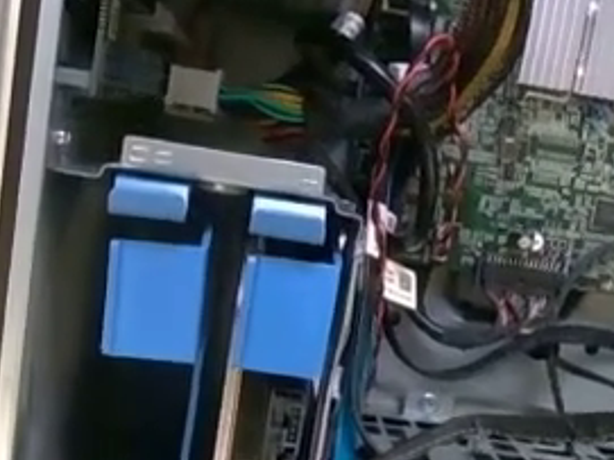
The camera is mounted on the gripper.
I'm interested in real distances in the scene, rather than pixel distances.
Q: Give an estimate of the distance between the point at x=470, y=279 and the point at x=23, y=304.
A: 19.7 cm.
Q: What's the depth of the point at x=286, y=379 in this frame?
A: 20.5 cm.
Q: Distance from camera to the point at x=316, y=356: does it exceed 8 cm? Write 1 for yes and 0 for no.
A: 1
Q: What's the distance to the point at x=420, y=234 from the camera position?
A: 27.5 cm.
